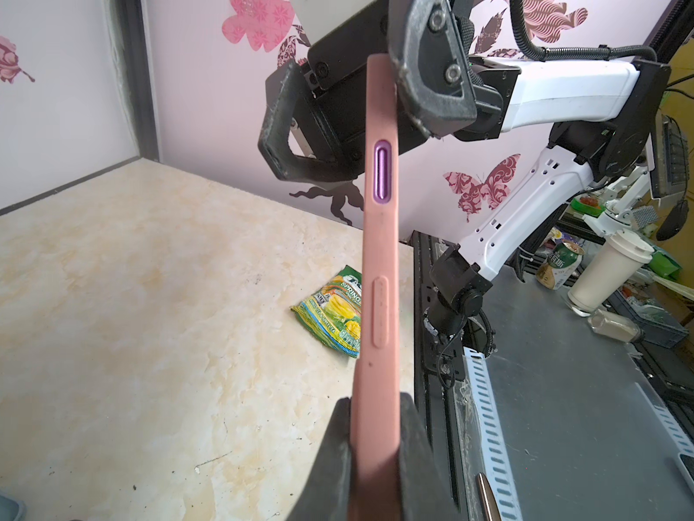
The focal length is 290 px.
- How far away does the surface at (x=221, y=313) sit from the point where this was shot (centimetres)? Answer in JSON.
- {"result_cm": 46.1}
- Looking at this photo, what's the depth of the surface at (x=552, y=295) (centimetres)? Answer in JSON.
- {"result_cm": 70.7}
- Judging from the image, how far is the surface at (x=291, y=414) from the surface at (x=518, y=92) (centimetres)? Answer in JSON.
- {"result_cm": 41.0}
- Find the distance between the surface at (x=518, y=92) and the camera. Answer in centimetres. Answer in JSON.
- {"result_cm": 24.5}
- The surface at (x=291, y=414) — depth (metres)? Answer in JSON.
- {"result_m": 0.374}
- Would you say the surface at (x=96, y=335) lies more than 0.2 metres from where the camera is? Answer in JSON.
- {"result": true}
